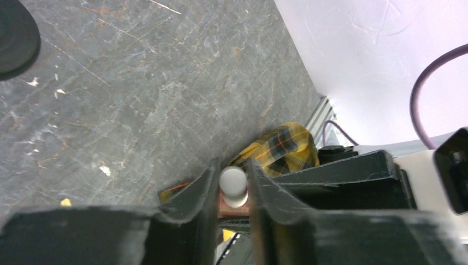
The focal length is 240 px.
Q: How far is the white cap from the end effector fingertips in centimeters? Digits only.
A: 2.1
